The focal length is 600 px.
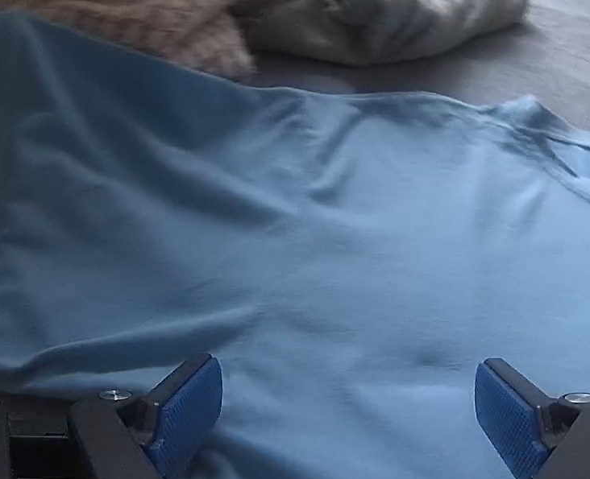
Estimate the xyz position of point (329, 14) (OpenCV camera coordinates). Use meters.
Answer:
(0.020, -0.143, 0.367)

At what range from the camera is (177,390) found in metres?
0.116

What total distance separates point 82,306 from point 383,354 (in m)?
0.109

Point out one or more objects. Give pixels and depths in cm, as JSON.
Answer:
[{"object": "blue T-shirt", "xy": [314, 213], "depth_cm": 25.7}]

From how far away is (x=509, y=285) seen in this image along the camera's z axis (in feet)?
0.815

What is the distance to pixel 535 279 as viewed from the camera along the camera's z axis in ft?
0.831

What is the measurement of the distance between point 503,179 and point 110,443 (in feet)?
0.868

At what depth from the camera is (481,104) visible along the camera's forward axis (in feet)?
1.193

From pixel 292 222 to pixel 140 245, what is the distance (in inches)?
2.49

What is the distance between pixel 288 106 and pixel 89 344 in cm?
17.2

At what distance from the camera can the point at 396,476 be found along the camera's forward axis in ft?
0.569

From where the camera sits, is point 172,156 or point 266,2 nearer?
point 172,156

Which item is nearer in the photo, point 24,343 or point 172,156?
point 24,343

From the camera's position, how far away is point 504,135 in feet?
1.084

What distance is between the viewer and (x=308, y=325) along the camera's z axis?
21.7 centimetres

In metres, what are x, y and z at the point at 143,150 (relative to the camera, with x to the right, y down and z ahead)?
(-0.066, -0.038, 0.255)

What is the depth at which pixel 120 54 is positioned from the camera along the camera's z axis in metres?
0.260

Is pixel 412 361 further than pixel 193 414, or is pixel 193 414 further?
pixel 412 361
